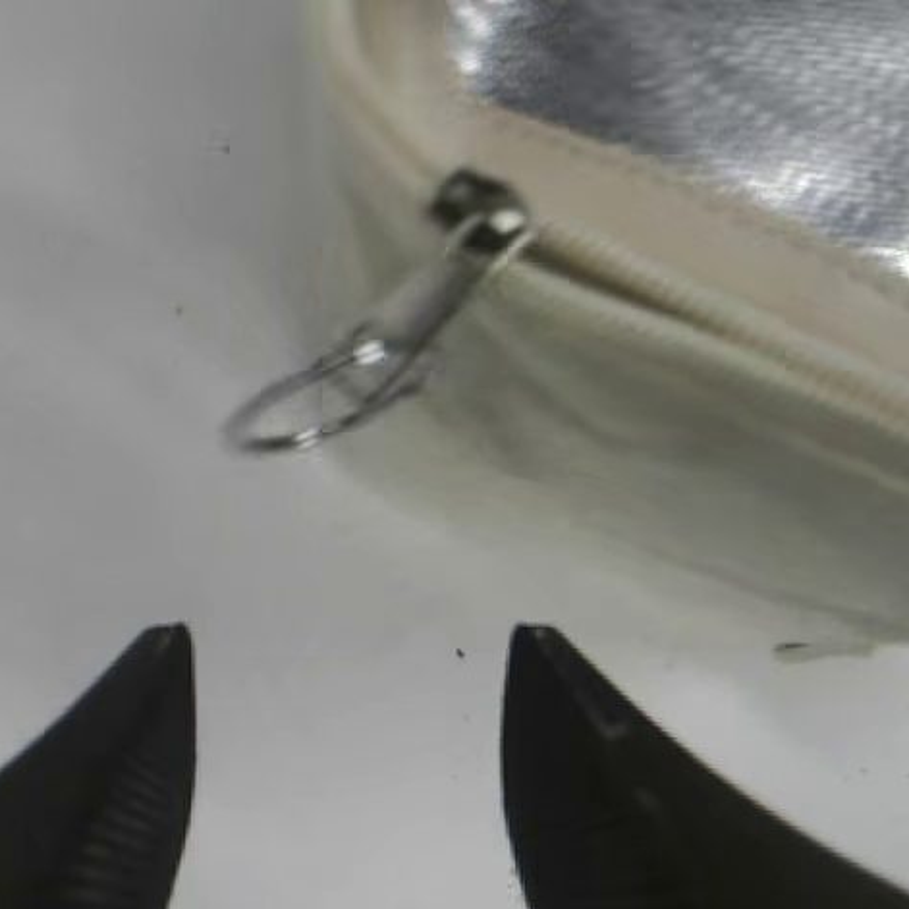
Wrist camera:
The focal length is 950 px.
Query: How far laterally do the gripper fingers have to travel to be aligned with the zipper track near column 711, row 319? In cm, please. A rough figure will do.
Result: 4 cm right, more or less.
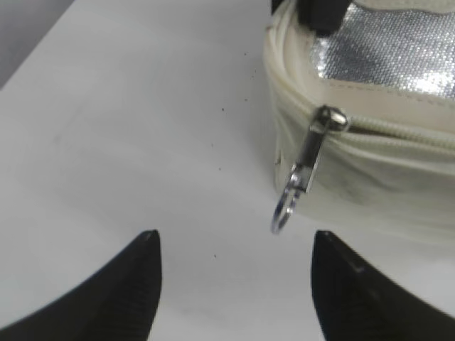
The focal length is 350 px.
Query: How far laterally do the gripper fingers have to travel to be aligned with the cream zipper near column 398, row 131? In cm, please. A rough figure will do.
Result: 5 cm right, more or less.
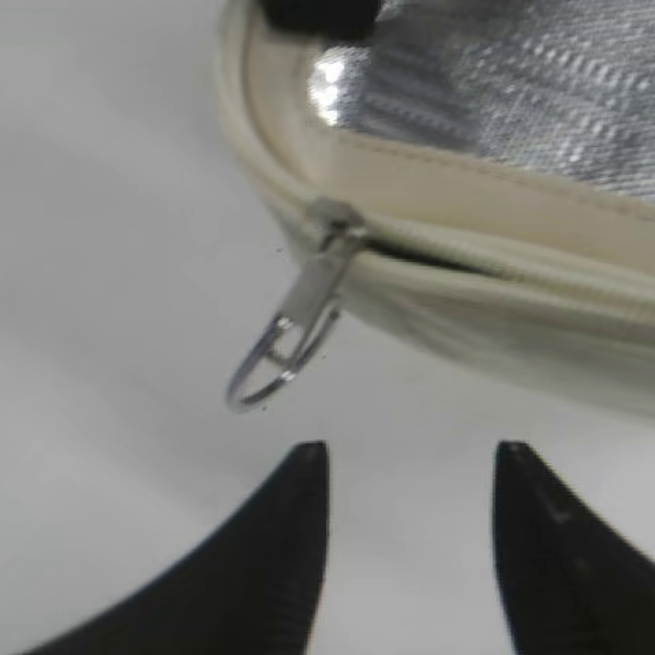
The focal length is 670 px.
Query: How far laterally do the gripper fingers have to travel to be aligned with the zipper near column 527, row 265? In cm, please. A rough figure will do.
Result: 2 cm right, more or less.
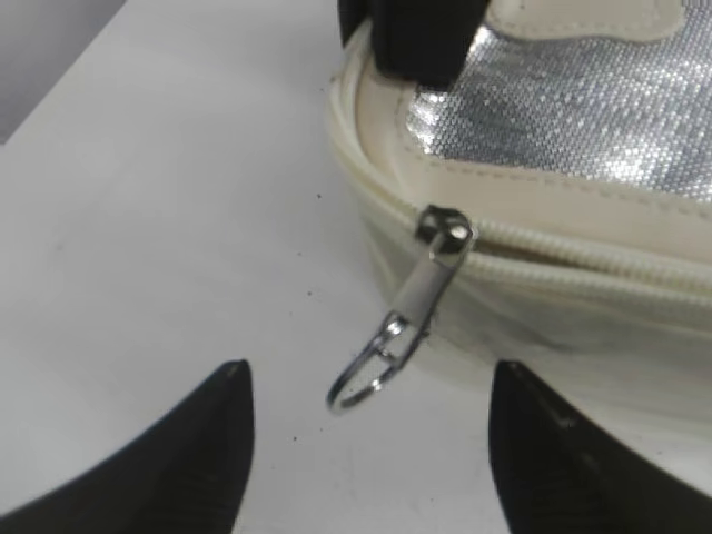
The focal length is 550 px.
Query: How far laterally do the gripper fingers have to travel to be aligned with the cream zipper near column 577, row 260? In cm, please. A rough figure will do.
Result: 4 cm right, more or less.
